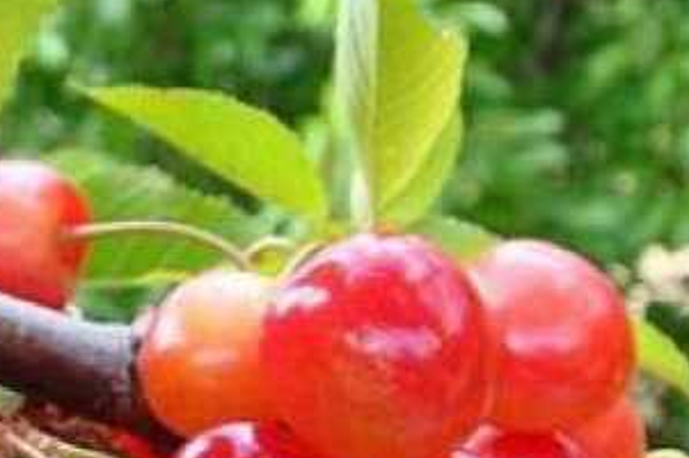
Looking at this photo, what's the depth of the light green leaf at pixel (x=225, y=143)?
Answer:
435 millimeters
